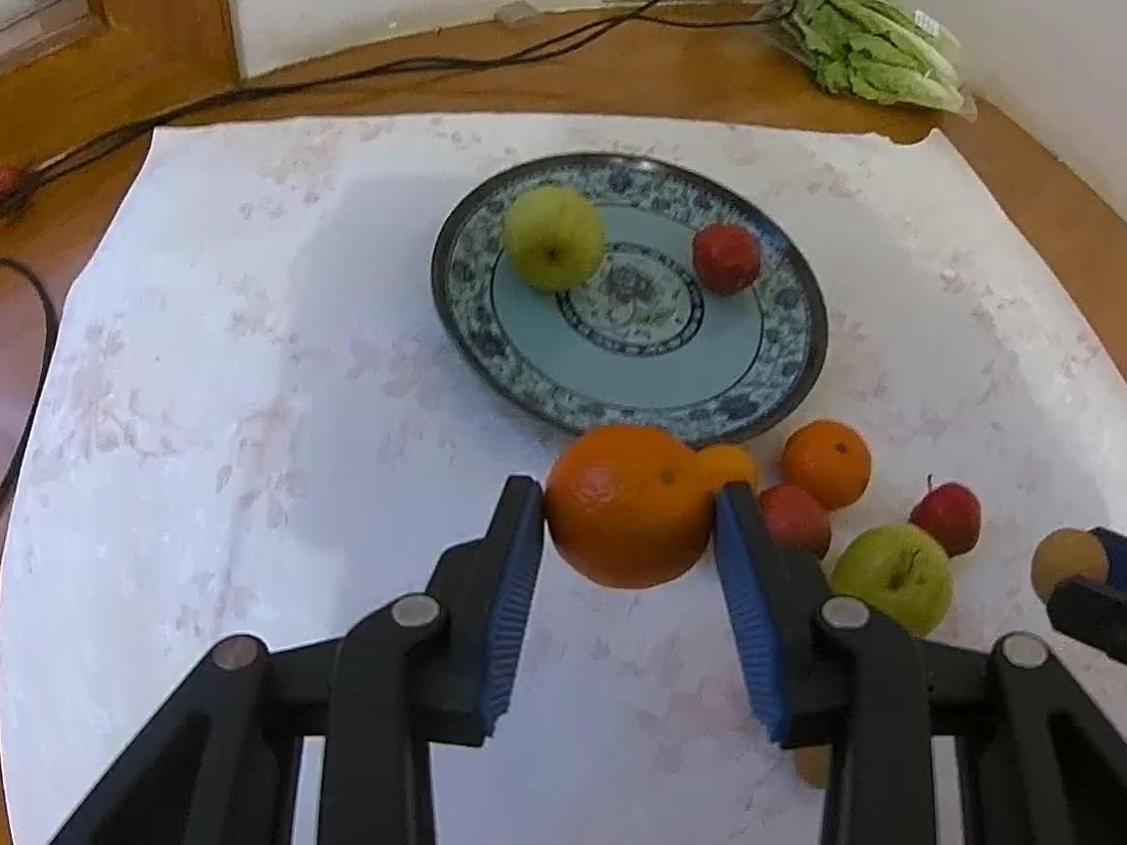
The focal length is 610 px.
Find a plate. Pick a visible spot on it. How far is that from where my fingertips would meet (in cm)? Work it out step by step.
Where the fingertips would meet: pixel (622, 498), depth ≈ 13.1 cm
Plate: pixel (754, 401), depth ≈ 24.2 cm
Ahead = object depth − fingertip depth = 24.2 − 13.1 = 11.1 cm
Right of the fingertips ≈ 5.3 cm
Down from the fingertips ≈ -1.0 cm
Distance = √(ahead² + right² + down²) = √(11.1² + 5.3² + (-1.0)²) = 12.3 cm
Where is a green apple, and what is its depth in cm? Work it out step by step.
Pixel: (552, 237)
Opposite edges: (533, 188), (575, 288)
Size in pixels = √((575 − 533)² + (288 − 188)²) = 108 px
True size ≈ 4.5 cm
Depth = focal length × true size ÷ size in pixels = 610 × 4.5 ÷ 108 = 25.4 cm
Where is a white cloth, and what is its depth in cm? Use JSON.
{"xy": [251, 456], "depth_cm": 19.2}
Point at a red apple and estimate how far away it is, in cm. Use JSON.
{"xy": [726, 257], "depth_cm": 26.8}
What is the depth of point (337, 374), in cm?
22.2
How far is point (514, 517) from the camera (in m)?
0.103
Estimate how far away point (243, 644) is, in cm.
6.6
